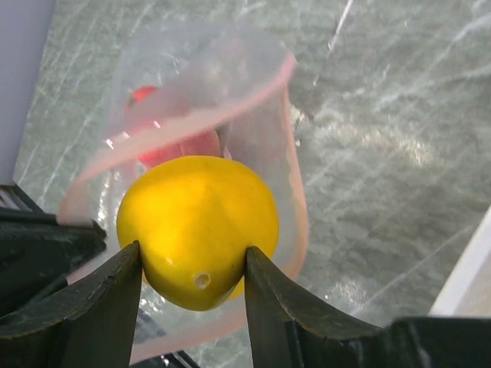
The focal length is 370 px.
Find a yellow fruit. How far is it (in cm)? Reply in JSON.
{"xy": [195, 210], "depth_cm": 14.3}
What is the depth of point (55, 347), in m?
0.065
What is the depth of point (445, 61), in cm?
26.1
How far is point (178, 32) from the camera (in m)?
0.423
